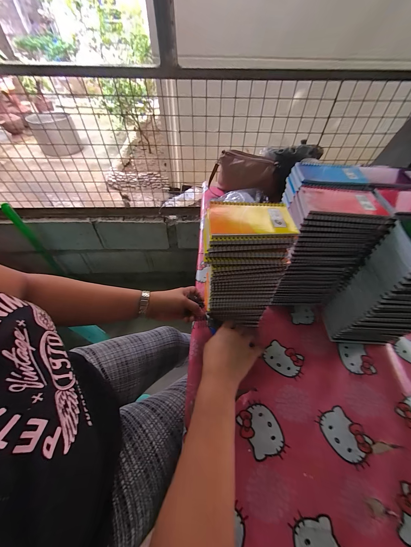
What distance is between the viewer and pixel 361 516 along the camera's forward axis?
1.015ft

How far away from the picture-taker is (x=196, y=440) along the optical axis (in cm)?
25.4

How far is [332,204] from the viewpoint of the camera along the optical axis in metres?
0.391

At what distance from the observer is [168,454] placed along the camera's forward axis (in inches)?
14.44

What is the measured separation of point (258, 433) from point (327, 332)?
0.932ft

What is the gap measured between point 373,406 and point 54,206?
58.18 inches

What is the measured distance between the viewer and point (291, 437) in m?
0.371

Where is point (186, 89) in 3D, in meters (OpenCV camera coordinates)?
(-0.069, -0.680, 0.738)

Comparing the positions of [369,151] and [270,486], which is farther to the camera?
[369,151]

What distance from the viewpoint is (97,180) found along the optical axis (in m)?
0.972

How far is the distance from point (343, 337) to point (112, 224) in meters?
1.142

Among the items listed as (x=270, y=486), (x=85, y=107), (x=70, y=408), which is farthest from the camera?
(x=85, y=107)

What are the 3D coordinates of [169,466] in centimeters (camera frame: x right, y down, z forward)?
(-6.4, 34.6, 35.9)

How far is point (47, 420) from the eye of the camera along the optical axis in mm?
183

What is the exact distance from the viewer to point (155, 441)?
37.1 centimetres

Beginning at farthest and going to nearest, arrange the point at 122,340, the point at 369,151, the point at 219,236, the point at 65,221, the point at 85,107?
the point at 65,221 > the point at 369,151 > the point at 85,107 > the point at 122,340 > the point at 219,236

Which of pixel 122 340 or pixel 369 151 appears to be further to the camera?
pixel 369 151

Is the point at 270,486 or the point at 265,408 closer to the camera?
the point at 270,486

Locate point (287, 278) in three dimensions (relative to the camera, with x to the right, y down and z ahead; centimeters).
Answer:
(19.1, 1.2, 46.4)

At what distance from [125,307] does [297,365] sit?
39.7cm

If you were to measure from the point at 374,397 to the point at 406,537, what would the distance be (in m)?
0.186

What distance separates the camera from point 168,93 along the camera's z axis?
745 mm

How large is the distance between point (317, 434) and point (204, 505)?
275mm
